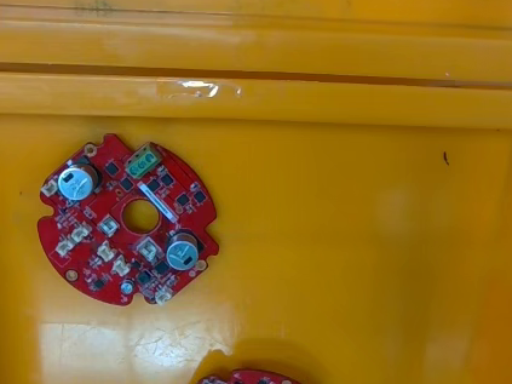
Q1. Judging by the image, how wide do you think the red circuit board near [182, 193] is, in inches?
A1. roughly 3.6 inches

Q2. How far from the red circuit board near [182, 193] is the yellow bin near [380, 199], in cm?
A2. Estimated: 10.9 centimeters.

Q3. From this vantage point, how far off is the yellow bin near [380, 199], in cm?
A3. 26.6 centimeters.

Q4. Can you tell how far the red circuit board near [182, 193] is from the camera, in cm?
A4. It's about 25.6 centimeters away.

